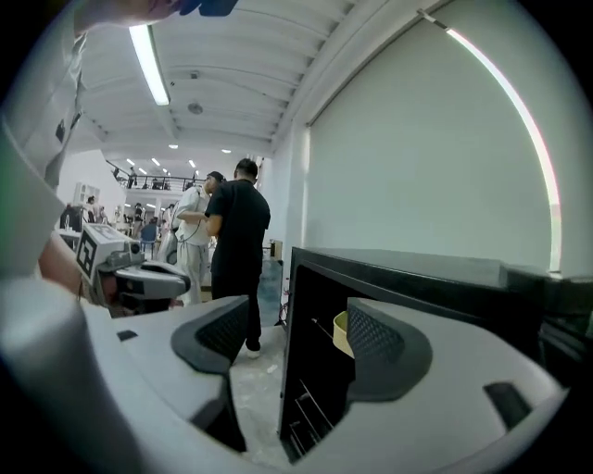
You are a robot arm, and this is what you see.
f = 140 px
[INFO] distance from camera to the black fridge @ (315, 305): 314 mm
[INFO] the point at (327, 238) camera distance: 1182 mm
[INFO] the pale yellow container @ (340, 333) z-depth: 205 mm
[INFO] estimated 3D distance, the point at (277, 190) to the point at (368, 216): 1406 mm
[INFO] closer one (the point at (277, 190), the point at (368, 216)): the point at (368, 216)
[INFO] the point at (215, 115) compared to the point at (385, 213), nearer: the point at (385, 213)
